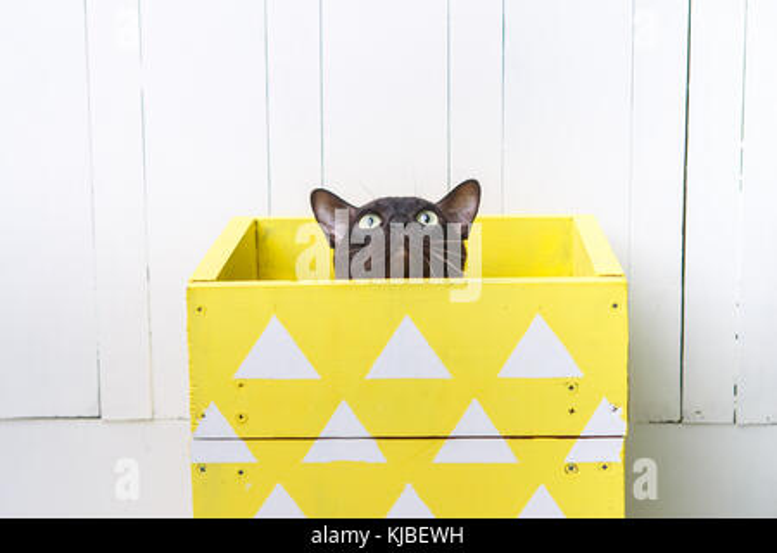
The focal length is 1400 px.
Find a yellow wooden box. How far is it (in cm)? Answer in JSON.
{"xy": [411, 379], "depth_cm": 90.6}
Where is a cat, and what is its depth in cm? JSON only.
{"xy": [399, 234], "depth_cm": 100.9}
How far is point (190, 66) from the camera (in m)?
1.17
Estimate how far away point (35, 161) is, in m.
1.19
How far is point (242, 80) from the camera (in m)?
1.17
